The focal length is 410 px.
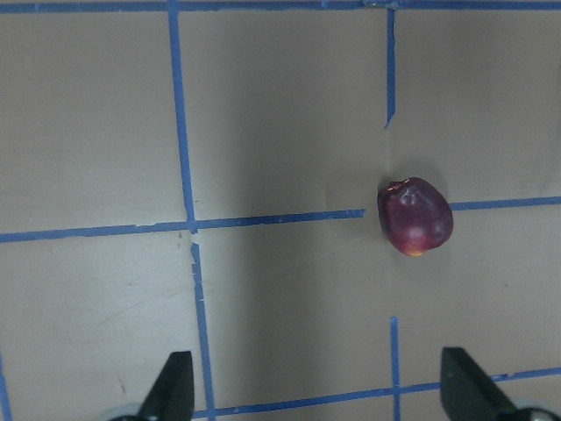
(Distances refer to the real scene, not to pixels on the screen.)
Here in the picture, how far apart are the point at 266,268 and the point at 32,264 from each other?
26.5 centimetres

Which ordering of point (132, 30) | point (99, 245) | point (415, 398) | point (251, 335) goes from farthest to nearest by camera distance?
point (415, 398)
point (251, 335)
point (99, 245)
point (132, 30)

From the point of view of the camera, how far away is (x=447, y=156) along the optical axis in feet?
1.61

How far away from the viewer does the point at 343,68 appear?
1.518 feet

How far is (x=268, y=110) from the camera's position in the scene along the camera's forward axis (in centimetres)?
46.1

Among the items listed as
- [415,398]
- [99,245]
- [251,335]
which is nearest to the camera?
[99,245]

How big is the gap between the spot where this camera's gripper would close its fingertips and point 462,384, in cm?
5.5

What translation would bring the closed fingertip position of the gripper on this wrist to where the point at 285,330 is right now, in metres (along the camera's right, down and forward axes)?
(-0.009, 0.088, 0.342)

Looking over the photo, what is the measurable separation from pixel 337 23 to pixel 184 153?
0.23 m

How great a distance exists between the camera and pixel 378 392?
527mm

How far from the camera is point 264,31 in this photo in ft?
1.47

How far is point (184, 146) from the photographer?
0.46 meters

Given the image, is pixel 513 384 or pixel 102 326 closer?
pixel 102 326

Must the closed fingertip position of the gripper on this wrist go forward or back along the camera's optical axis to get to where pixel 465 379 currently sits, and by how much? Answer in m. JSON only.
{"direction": "back", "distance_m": 0.036}

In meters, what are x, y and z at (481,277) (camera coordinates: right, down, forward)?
(0.254, 0.084, 0.519)

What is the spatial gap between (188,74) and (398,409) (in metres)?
0.49

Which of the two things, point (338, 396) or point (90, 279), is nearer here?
point (90, 279)

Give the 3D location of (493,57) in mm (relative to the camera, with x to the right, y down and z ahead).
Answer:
(248, -182, 478)

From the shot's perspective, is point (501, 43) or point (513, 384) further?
point (513, 384)

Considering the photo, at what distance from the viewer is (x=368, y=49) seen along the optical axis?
462 mm

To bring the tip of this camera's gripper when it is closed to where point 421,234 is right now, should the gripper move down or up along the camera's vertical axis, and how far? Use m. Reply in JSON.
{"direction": "up", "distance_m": 0.034}

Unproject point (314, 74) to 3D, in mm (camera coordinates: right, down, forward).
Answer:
(36, -155, 460)

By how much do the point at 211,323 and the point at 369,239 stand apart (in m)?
0.22

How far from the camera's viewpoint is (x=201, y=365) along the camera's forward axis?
19.62 inches

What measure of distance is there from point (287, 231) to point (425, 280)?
0.610ft

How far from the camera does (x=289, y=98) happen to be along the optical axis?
462 millimetres

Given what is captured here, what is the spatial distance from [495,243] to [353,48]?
0.30m
